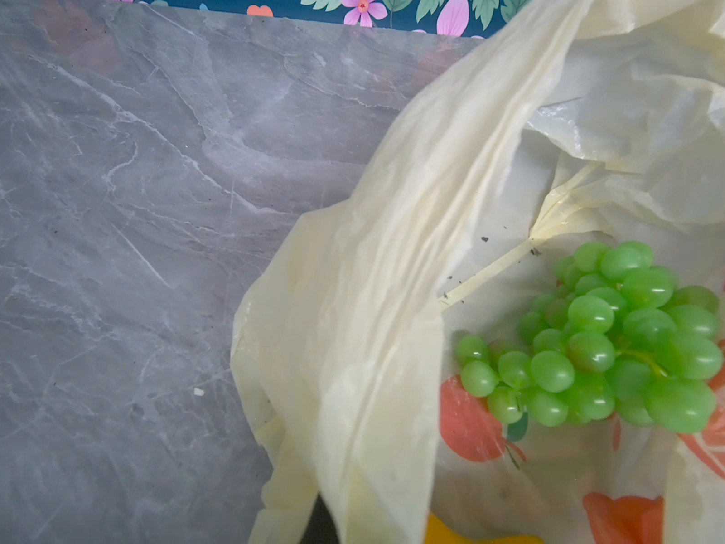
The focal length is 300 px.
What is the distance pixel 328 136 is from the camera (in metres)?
0.278

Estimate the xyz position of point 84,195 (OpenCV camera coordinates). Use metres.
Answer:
(-0.202, -0.052, 0.220)

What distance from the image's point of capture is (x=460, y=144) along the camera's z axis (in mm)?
64

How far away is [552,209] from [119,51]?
1.406 feet

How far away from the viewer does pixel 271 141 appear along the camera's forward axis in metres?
0.266

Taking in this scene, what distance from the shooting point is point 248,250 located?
0.213m

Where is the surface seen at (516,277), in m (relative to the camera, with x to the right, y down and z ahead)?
(0.113, 0.004, 0.224)

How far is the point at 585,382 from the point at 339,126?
261mm

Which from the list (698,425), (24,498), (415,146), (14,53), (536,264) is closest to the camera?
(415,146)

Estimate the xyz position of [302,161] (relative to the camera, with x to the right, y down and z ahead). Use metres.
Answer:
(-0.052, -0.088, 0.260)

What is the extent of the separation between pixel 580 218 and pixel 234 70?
13.49 inches

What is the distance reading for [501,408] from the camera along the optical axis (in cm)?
16.8

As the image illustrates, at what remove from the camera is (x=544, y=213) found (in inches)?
9.65

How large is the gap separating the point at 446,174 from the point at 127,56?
1.273 feet

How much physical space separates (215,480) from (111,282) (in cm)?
13.2

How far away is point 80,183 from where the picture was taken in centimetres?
22.4

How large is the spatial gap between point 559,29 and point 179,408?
0.693 feet

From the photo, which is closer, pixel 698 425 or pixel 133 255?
pixel 698 425

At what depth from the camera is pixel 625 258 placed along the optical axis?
163 mm

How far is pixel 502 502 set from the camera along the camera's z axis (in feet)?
0.521

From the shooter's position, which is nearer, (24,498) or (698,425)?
(698,425)

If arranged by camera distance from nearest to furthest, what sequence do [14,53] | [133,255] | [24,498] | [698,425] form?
[698,425]
[24,498]
[133,255]
[14,53]

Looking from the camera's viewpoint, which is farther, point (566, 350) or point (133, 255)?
point (133, 255)
